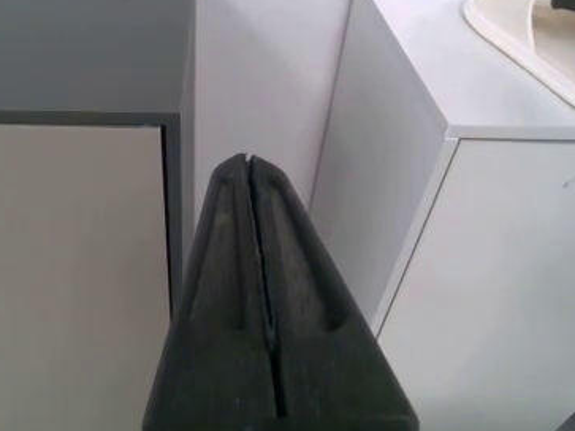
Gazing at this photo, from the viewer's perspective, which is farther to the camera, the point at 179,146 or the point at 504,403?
the point at 504,403

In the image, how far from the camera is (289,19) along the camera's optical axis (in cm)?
54.1

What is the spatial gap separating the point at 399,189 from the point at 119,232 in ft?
0.676

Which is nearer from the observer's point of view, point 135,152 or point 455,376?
point 135,152

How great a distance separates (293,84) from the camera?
593 millimetres

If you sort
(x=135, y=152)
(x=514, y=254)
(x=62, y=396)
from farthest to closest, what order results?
(x=62, y=396) > (x=514, y=254) > (x=135, y=152)

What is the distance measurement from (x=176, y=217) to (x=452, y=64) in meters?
0.221

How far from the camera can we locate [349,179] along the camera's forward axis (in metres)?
0.534

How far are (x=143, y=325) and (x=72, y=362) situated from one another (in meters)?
0.097

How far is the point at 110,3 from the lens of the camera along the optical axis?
0.418 meters

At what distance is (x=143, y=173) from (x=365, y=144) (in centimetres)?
22.7

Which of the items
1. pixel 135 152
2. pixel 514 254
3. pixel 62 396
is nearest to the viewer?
pixel 135 152

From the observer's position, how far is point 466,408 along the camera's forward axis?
590mm

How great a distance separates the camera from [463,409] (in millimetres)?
593

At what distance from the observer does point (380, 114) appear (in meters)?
0.446

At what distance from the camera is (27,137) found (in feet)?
0.980

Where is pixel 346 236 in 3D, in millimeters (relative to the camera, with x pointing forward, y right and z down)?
(547, 55, 20)

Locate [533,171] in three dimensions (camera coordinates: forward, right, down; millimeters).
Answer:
(356, 150, -28)

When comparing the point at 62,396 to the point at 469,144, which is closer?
the point at 469,144

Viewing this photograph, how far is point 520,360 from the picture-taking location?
52.3 cm

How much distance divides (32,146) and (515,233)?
0.329 meters

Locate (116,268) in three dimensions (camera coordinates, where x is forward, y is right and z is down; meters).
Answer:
(0.385, -0.129, 0.040)

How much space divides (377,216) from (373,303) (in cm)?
7.4
